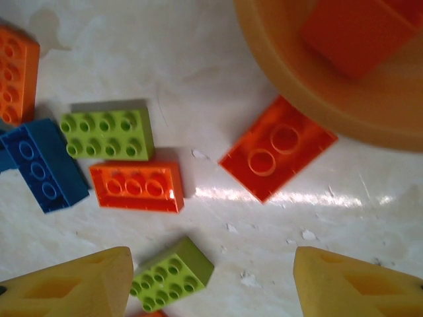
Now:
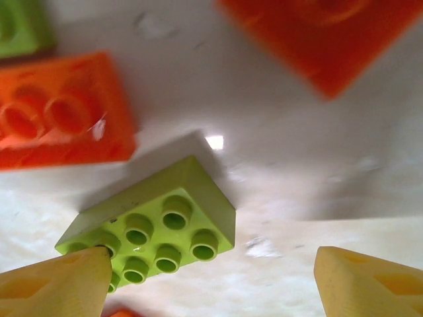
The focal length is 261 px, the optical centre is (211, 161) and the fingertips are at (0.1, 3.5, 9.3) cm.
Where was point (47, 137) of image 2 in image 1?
[142, 195]
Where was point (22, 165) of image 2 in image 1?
[128, 206]
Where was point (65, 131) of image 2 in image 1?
[151, 194]
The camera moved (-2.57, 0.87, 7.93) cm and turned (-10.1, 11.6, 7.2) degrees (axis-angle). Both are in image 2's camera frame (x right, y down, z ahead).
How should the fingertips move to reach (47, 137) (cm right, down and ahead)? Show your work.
Match in image 1: (142, 195)
Lens distortion: small
Without the rotation = (142, 195) rotated by (10.1, -11.6, -7.2) degrees = (85, 162)
Parallax in x = 85 − 47 = 38 px
Pixels from centre = 85 − 211 = -126 px
Depth = (focal length × move right − pixels from centre × move ahead) / parallax = (261 × (-2.57) − (-126) × 7.93) / 38 = (-670.77 − (-999.18)) / 38 = 328.41 / 38 = 8.6 cm
Right of the camera = (x − centre x) × depth / focal length = (47 − 211) × 8.6 / 261 = -5.4 cm
Down from the camera = (y − centre y) × depth / focal length = (137 − 161) × 8.6 / 261 = -0.8 cm
Offset = (right, down, depth) − fingertips = (-5.4, -0.8, 8.6) − (0.1, 3.5, 9.3) = (-5.5, -4.3, -0.7) cm
Between the fingers? no
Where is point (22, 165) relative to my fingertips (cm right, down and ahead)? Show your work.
Match in image 1: (128, 206)
Lens distortion: small
Without the rotation = (128, 206) rotated by (10.1, -11.6, -7.2) degrees = (71, 176)
Parallax in x = 71 − 22 = 49 px
Pixels from centre = 71 − 211 = -140 px
Depth = (focal length × move right − pixels from centre × move ahead) / parallax = (261 × (-2.57) − (-140) × 7.93) / 49 = (-670.77 − (-1110.2)) / 49 = 439.43 / 49 = 9.0 cm
Right of the camera = (x − centre x) × depth / focal length = (22 − 211) × 9.0 / 261 = -6.5 cm
Down from the camera = (y − centre y) × depth / focal length = (165 − 161) × 9.0 / 261 = 0.1 cm
Offset = (right, down, depth) − fingertips = (-6.5, 0.1, 9.0) − (0.1, 3.5, 9.3) = (-6.6, -3.4, -0.3) cm
Between the fingers? no
